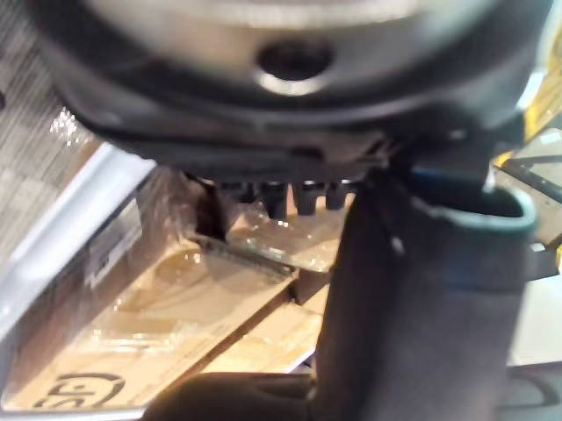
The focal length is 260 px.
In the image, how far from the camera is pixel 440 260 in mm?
43

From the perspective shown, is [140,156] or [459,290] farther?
[140,156]

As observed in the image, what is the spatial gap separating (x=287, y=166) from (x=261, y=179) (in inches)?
0.52

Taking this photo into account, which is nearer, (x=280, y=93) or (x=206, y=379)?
(x=280, y=93)

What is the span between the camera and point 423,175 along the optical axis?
48mm

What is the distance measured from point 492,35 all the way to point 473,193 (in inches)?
0.94

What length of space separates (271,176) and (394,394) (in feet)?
0.188

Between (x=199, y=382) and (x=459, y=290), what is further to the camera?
(x=199, y=382)

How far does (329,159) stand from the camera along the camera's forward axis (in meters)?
0.062

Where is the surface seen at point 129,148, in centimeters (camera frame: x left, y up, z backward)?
(3.8, 1.8, -6.1)

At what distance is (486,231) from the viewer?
0.041 m

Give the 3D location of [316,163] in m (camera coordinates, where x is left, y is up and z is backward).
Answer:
(-0.006, 0.015, -0.064)

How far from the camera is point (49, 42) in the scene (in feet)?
0.137

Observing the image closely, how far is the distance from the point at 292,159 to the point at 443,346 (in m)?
0.047

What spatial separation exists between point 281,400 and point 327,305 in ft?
0.088

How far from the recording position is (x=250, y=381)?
0.074m

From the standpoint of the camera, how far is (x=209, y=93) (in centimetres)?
4.6

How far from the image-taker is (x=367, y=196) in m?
0.055

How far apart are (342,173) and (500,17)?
39mm

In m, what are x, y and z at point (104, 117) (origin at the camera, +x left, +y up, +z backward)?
(0.037, 0.021, -0.052)

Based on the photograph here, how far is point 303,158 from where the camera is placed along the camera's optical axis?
0.062 meters
